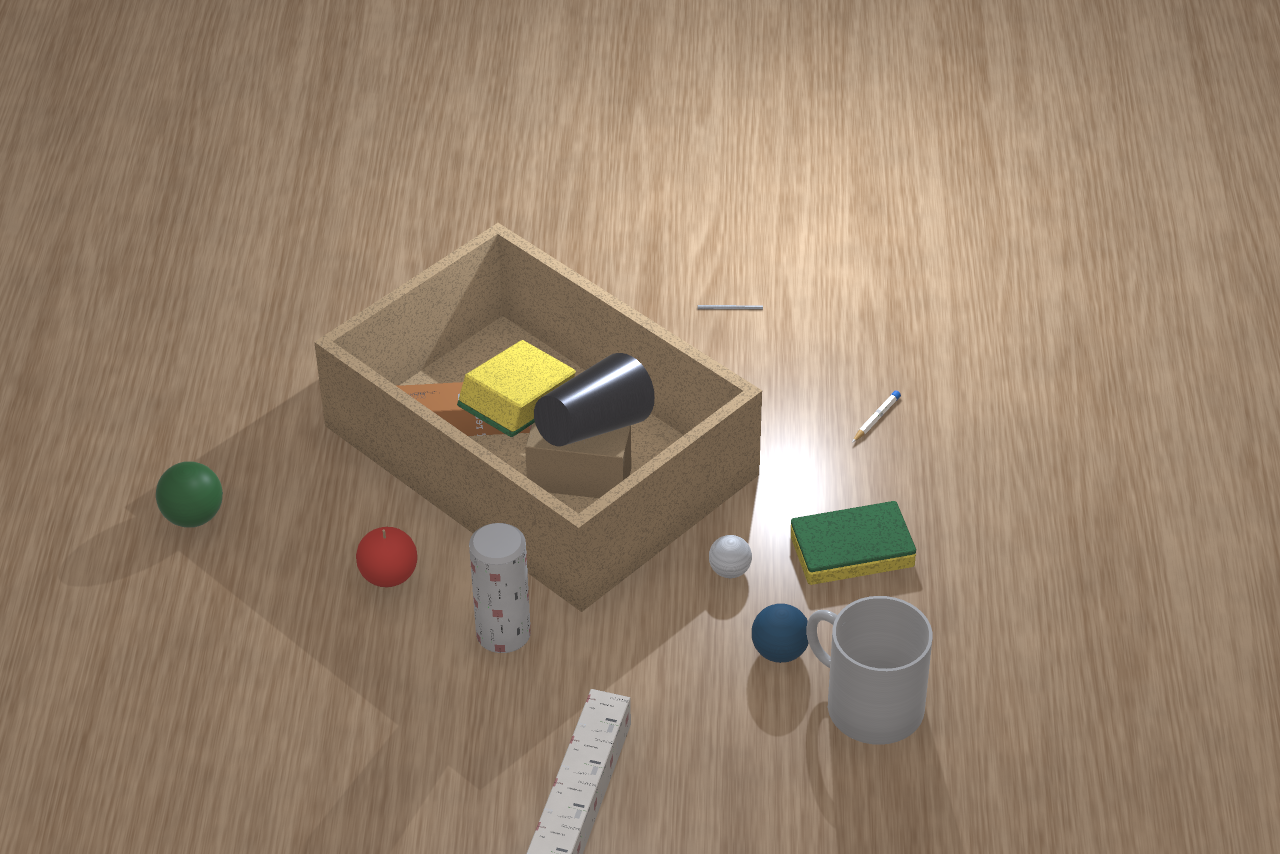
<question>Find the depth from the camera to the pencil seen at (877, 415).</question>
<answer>275 centimetres</answer>
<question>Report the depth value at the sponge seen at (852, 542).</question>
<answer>259 centimetres</answer>
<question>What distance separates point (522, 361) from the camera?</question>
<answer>267 centimetres</answer>
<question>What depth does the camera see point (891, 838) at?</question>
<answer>237 centimetres</answer>
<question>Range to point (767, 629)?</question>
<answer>248 centimetres</answer>
